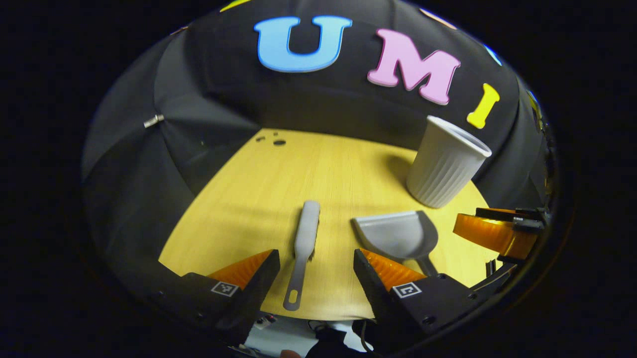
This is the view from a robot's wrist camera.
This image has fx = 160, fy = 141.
What's the camera's distance to the point at 351,80?
[a] 1400 mm
[b] 433 mm
[c] 778 mm
b
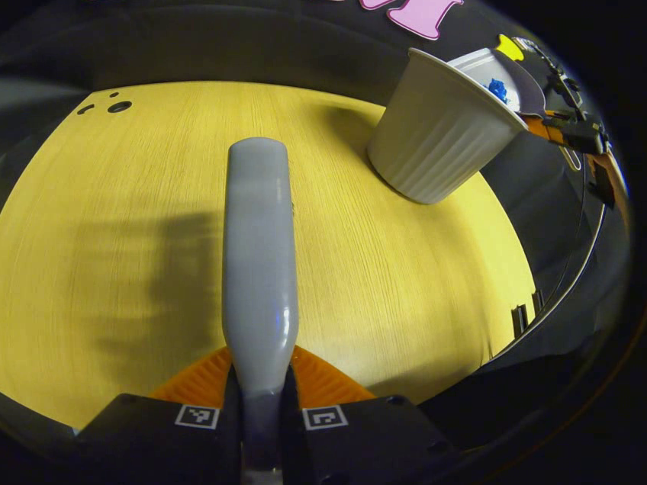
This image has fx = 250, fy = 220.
What's the camera's distance to the point at 228,98?
[a] 238 mm
[b] 394 mm
b
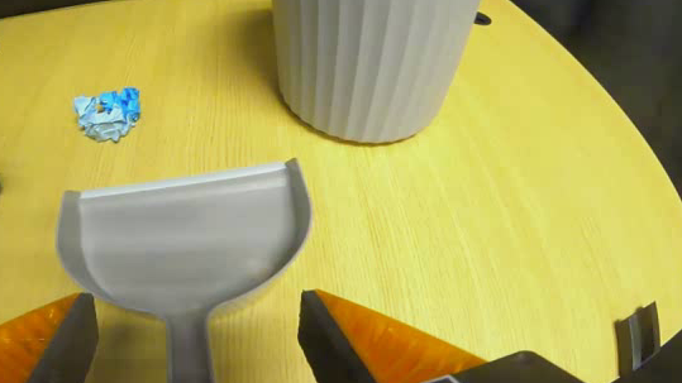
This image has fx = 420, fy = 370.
What's the camera's distance to the point at 111,293?
[a] 181 mm
[b] 257 mm
[c] 128 mm
b
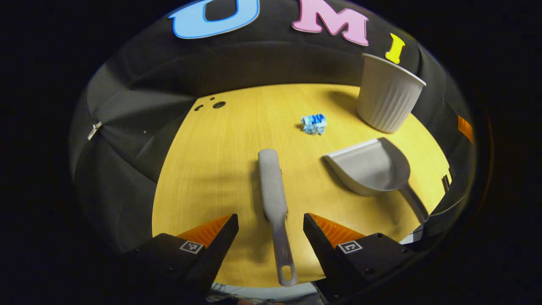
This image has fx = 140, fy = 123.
What's the camera's distance to the point at 265,123?
[a] 373 mm
[b] 636 mm
[c] 218 mm
[d] 128 mm
a
